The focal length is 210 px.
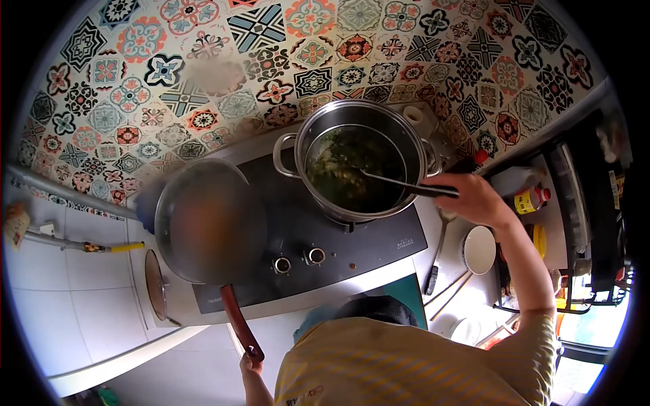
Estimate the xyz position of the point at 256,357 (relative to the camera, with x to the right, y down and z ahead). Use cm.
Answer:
(-13.5, 30.3, 35.0)

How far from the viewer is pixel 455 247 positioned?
0.564m

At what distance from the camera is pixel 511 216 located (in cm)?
18.6

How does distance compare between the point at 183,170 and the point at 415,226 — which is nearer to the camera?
the point at 183,170

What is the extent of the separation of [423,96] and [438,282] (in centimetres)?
64.0

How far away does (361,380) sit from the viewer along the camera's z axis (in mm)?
198

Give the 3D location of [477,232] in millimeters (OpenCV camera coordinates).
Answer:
(495, 56, 518)

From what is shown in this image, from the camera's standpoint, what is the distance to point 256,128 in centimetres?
57.0

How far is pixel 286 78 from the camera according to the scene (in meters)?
0.421

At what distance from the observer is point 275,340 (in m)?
1.242

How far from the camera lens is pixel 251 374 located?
42.3 cm

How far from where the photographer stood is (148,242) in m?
0.582

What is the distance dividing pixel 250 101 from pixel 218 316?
0.626 metres

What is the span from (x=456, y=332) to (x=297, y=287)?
1.890ft

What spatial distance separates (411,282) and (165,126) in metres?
0.819

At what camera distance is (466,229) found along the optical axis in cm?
57.6

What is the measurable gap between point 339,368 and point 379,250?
386mm

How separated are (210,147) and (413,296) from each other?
776mm

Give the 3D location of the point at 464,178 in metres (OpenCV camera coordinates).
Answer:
(0.199, -0.050, 0.234)

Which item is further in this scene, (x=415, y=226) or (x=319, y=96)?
(x=415, y=226)
